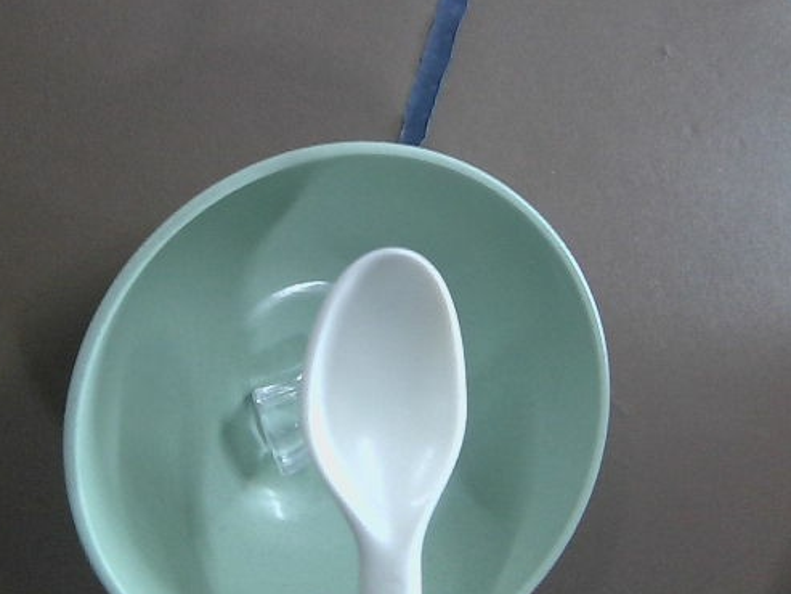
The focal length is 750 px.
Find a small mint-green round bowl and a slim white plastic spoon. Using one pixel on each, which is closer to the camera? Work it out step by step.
Small mint-green round bowl: at (207, 543), depth ≈ 20.5 cm
Slim white plastic spoon: at (385, 366), depth ≈ 15.7 cm
Compare the depths: 15.7 < 20.5
Answer: slim white plastic spoon
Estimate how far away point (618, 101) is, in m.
0.249
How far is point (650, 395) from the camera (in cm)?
26.5
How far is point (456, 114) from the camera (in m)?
0.234
